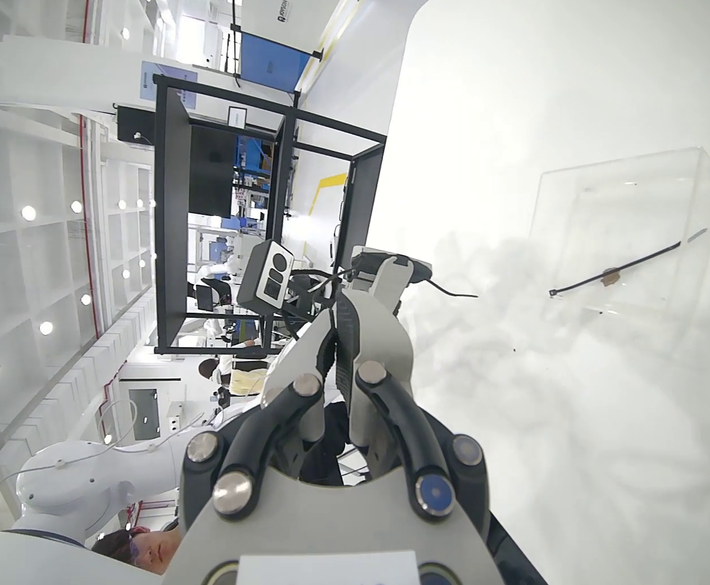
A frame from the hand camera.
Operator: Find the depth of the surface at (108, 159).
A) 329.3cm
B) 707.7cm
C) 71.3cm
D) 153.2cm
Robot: A) 329.3cm
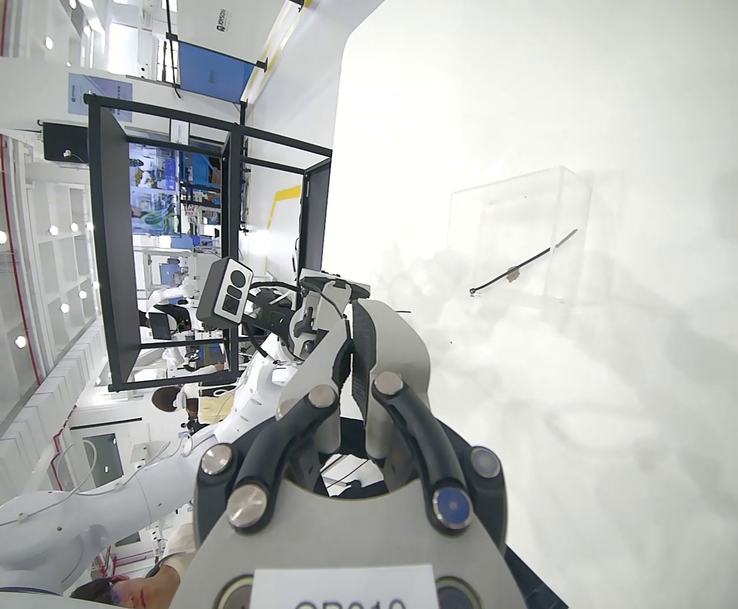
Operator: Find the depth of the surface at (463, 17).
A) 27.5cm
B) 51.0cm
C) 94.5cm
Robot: A) 27.5cm
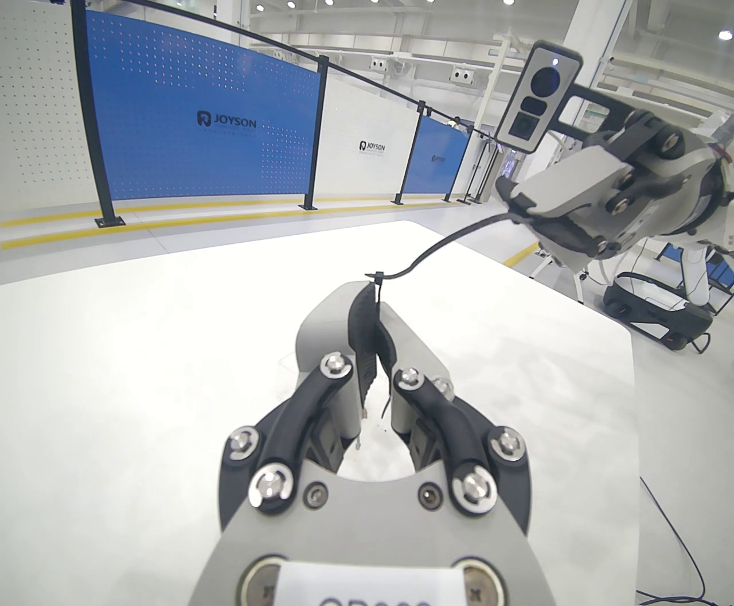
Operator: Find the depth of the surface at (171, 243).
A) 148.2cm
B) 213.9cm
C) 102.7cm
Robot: A) 148.2cm
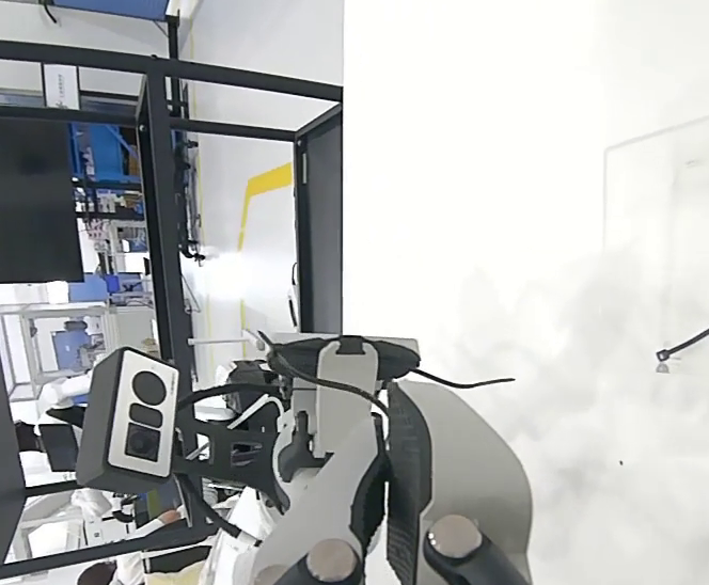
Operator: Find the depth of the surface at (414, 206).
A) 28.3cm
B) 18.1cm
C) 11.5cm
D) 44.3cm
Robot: D) 44.3cm
